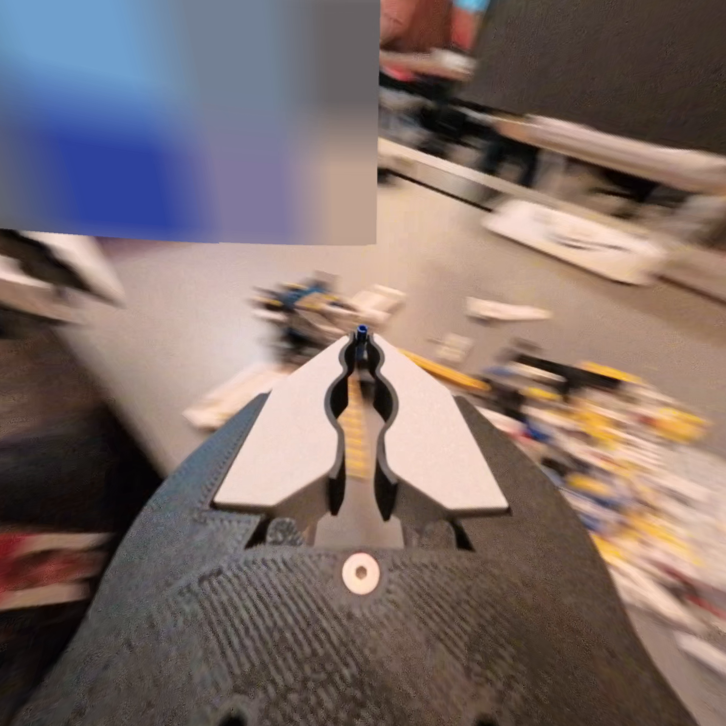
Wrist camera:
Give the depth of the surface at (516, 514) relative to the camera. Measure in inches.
2.5in
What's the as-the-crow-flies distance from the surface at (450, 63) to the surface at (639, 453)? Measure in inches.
89.9in
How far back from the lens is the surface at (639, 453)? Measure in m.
0.242m
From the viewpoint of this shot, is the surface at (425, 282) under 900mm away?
yes
